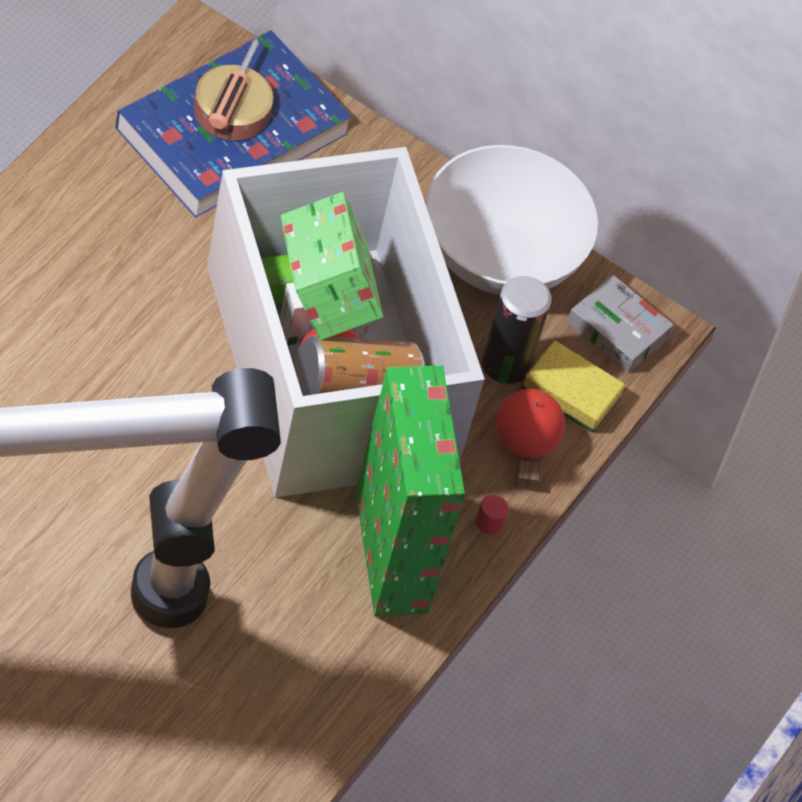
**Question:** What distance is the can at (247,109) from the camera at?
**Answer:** ~3.68 m

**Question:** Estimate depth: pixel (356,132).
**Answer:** ~3.77 m

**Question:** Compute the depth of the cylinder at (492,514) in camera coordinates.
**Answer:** ~3.47 m

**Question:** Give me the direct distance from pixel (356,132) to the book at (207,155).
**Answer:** ~0.19 m

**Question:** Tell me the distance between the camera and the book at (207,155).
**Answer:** ~3.68 m

